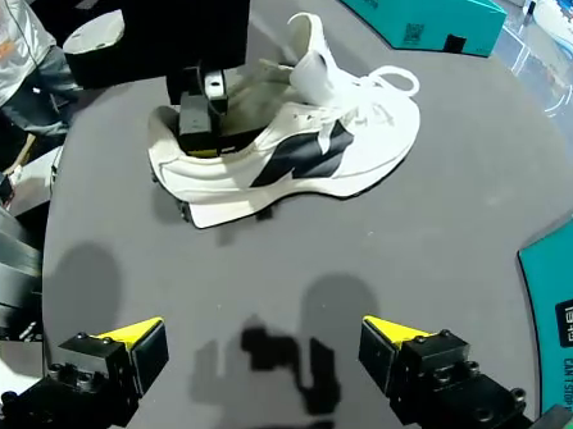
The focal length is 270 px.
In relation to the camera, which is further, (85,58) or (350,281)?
(350,281)

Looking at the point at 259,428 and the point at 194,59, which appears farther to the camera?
the point at 259,428

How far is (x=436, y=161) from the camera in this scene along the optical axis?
0.305 m

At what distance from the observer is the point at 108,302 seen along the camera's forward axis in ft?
0.794

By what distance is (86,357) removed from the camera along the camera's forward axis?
5.3 cm

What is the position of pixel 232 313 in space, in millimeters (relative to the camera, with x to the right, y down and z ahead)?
(-50, 93, 240)

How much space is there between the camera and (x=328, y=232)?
0.271 m

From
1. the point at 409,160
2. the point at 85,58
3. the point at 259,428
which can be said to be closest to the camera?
the point at 85,58

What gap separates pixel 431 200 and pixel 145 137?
380mm

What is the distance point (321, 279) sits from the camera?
9.91 inches

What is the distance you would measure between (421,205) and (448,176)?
66mm

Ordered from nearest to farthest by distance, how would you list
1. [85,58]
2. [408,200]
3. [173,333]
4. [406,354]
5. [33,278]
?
[406,354], [85,58], [173,333], [408,200], [33,278]

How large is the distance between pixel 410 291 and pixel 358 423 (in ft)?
0.454

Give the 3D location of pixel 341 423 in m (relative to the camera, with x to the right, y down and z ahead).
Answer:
(0.056, 0.190, 0.192)

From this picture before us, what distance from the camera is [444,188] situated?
28.9 centimetres

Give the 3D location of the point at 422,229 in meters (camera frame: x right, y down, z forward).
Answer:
(0.148, 0.015, 0.269)

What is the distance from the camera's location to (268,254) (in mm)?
264

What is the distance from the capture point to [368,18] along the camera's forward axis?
1.439 ft

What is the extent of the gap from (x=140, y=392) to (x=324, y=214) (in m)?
0.236

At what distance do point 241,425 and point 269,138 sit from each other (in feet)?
0.860

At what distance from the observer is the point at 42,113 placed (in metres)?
0.749

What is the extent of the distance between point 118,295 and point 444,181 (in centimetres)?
40.2

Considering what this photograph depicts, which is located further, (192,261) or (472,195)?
(472,195)
